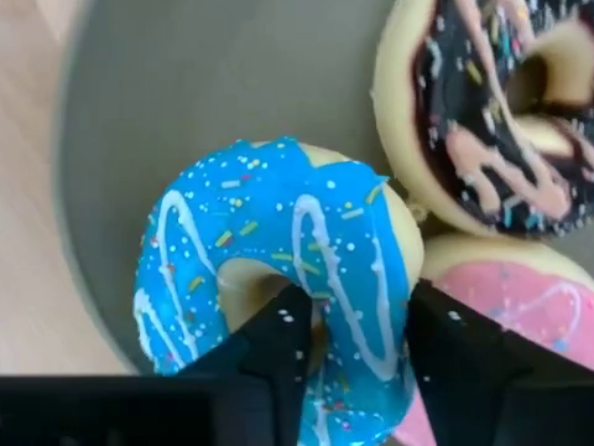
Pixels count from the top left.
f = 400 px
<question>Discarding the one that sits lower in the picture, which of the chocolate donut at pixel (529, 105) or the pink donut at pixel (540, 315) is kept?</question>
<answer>the chocolate donut</answer>
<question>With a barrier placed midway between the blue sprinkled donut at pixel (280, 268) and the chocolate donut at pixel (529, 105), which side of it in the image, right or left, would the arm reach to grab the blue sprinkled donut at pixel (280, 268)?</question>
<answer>left</answer>
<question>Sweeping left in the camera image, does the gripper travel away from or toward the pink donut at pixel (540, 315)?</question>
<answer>away from</answer>
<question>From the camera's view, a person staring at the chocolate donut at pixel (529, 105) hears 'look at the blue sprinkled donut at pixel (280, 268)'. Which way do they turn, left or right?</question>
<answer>left</answer>
